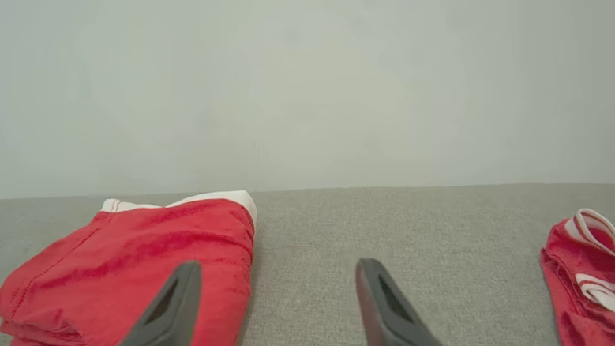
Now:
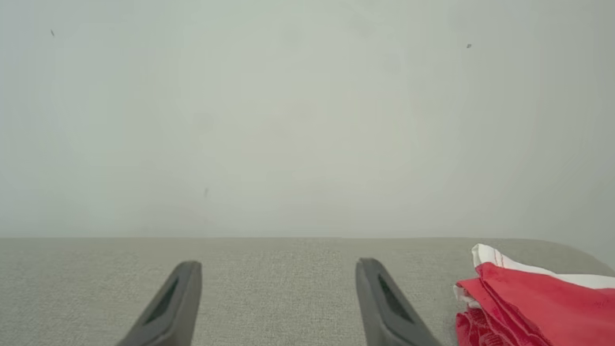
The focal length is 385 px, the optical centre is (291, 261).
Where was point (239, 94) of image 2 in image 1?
[293, 42]
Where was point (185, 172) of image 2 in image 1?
[237, 129]
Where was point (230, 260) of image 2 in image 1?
[290, 206]
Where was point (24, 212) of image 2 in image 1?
[84, 175]
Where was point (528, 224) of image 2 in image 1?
[606, 174]
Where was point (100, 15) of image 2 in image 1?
out of view
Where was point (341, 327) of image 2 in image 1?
[413, 264]
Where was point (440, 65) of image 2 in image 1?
out of view
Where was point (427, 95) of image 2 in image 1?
[496, 31]
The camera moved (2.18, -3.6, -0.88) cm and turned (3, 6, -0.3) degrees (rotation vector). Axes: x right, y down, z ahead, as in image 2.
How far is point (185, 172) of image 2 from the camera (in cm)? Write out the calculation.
Same point in image 1: (237, 129)
Lens distortion: small
With the camera's turn undone = (237, 129) rotated by (-3, -6, 0.3) degrees = (197, 148)
Shift in y = 148 - 172 = -24 px
Pixels from centre = 148 - 261 = -113 px
Depth = (focal length × move down - pixels from centre × move ahead) / shift = (385 × (-3.6) - (-113) × (-0.88)) / (-24) = (-1386 - 99.44) / (-24) = -1485.44 / (-24) = 61.9 cm
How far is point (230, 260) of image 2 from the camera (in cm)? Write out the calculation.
Same point in image 1: (290, 206)
Lens distortion: small
With the camera's turn undone = (290, 206) rotated by (-3, -6, 0.3) degrees = (250, 226)
Shift in y = 226 - 260 = -34 px
Pixels from centre = 226 - 261 = -35 px
Depth = (focal length × move down - pixels from centre × move ahead) / shift = (385 × (-3.6) - (-35) × (-0.88)) / (-34) = (-1386 - 30.8) / (-34) = -1416.8 / (-34) = 41.7 cm
